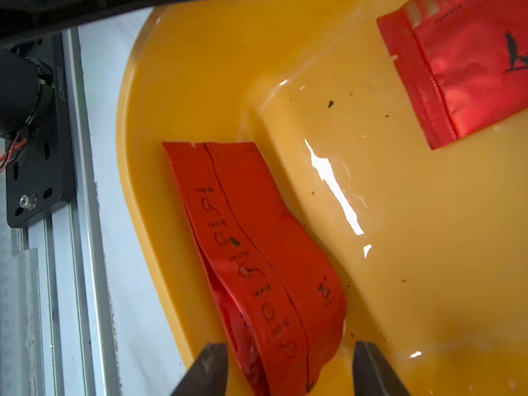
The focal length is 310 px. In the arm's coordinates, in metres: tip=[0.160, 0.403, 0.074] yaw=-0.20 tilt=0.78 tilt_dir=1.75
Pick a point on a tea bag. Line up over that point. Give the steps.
Tea bag: pixel (266, 273)
Going straight down, the gripper lands at: (315, 344)
Error right in the image ≈ -0.016 m
Error up in the image ≈ 0.024 m
Image right, in the arm's axes = (cos(yaw), sin(yaw)) = (cos(-0.20), sin(-0.20)) = (0.980, -0.199)
Image up, in the arm's axes = (-sin(yaw), cos(yaw)) = (0.199, 0.980)
Move = error right × image right + error up × image up = -0.016 × (0.980, -0.199) + 0.024 × (0.199, 0.980) = (-0.011, 0.027) m
New position = tip + move = (0.160, 0.403) + (-0.011, 0.027) = (0.149, 0.430) m
Distance to move = √((-0.011)² + 0.027²) = 0.029 m
Already lined up (within 0.02 m)? 0.029 ≥ 0.02, so no
